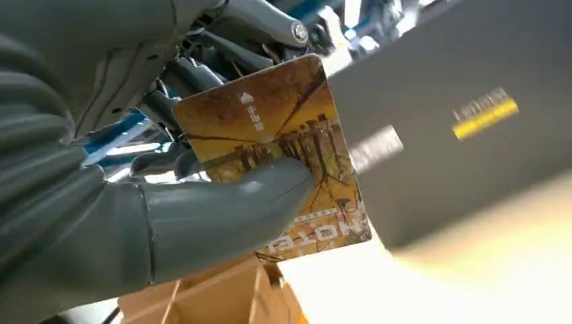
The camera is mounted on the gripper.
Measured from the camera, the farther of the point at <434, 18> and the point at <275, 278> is the point at <434, 18>.
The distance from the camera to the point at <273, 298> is 24 centimeters.
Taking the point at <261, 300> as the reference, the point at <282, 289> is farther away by 4 centimeters.
